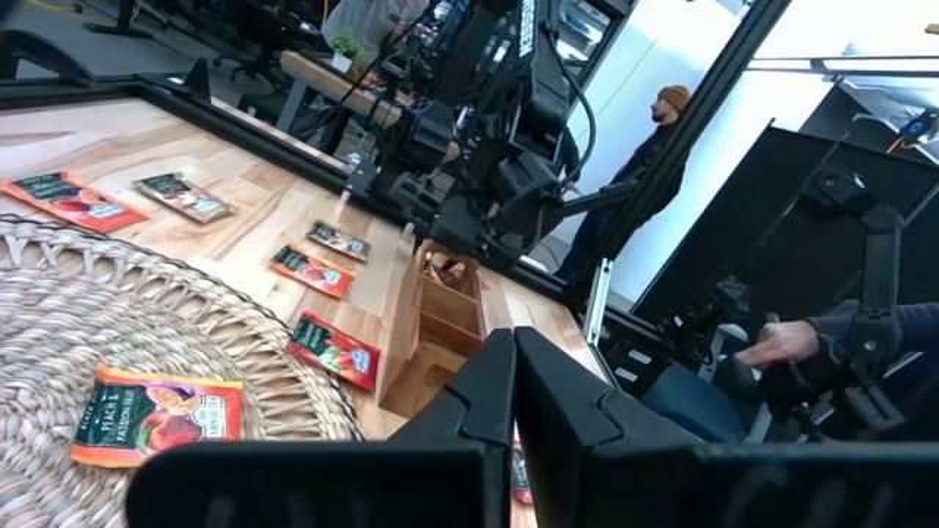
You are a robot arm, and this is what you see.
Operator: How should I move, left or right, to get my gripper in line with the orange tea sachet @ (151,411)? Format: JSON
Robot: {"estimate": "left"}
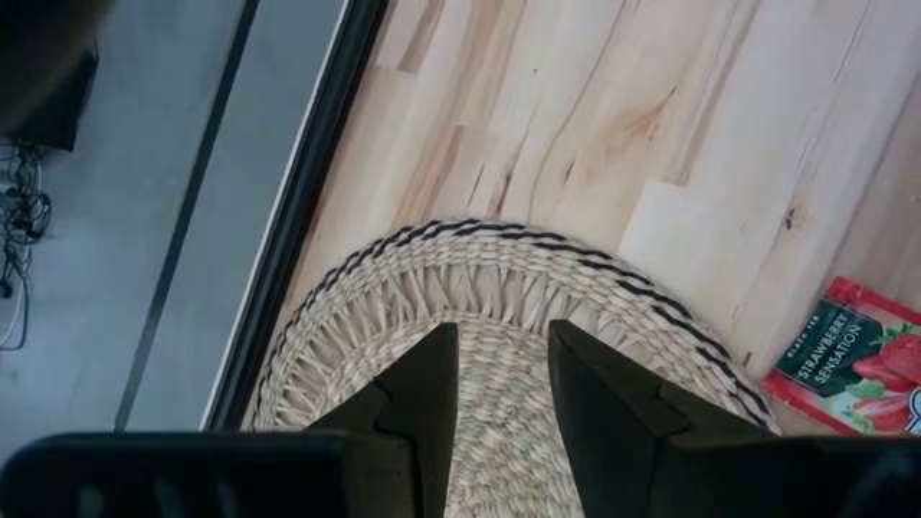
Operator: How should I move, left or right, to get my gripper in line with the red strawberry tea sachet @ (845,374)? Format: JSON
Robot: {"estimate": "right"}
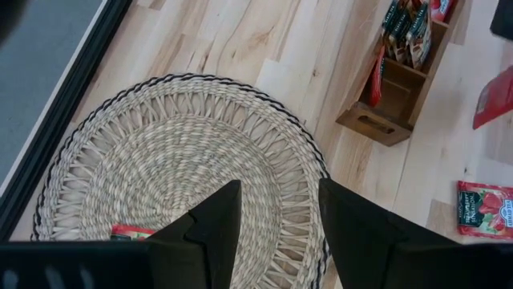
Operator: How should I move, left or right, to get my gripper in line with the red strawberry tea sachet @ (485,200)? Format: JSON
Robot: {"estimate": "right"}
